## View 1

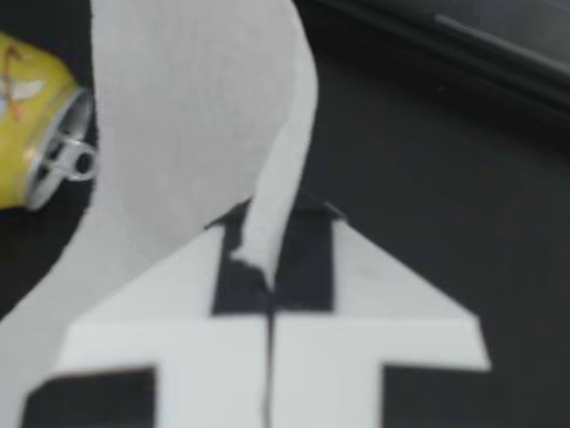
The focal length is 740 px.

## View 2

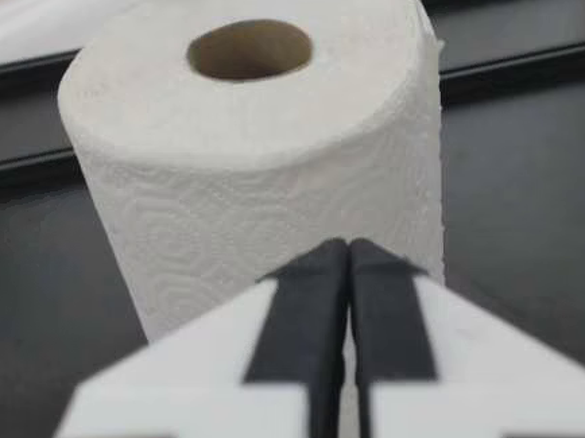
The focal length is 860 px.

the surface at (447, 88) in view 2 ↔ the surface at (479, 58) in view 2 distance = 0.069 m
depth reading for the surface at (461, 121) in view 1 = 0.401 m
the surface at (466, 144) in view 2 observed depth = 0.732 m
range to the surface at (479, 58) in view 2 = 0.845 m
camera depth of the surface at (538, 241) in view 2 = 0.624 m
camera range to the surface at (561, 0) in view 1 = 0.432 m
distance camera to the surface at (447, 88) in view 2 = 0.801 m
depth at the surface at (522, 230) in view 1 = 0.371 m
